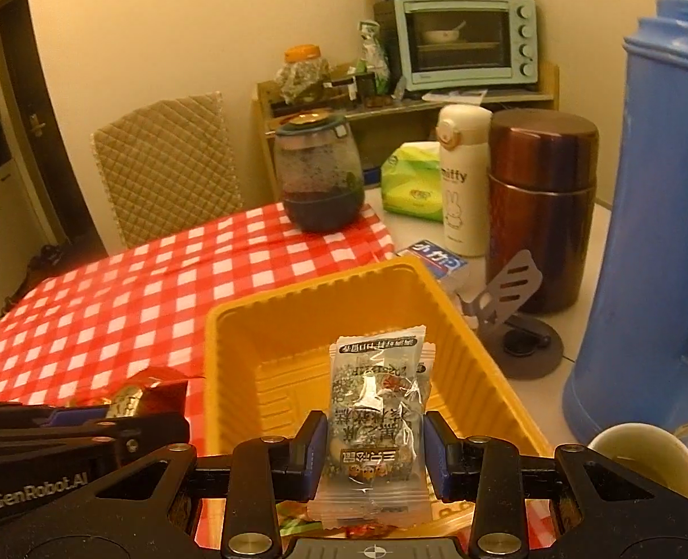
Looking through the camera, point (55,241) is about 279.7 centimetres away.
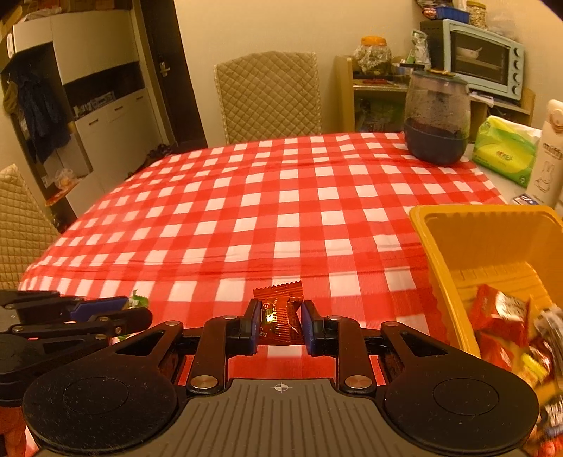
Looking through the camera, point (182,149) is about 281.7 centimetres away.
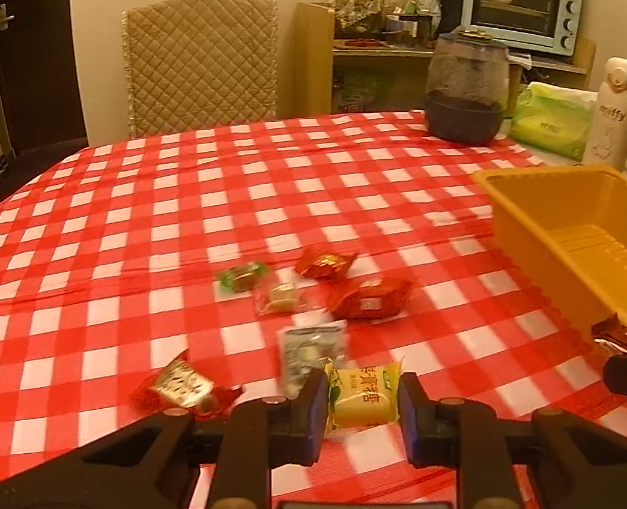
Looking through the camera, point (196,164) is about 55.6 centimetres away.
